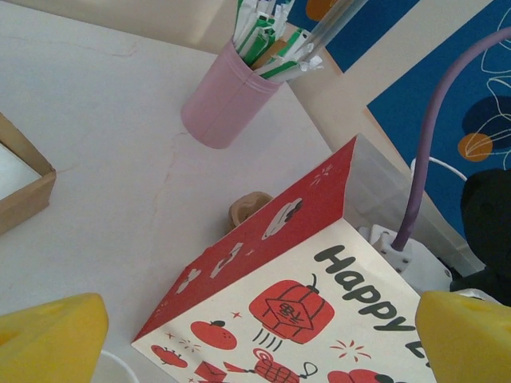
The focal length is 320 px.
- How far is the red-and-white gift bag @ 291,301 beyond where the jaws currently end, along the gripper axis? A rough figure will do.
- Still 3in.
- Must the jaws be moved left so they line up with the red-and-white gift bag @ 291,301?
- No
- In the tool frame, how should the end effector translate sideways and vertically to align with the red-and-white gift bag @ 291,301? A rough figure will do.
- Go 1in right and 3in down.
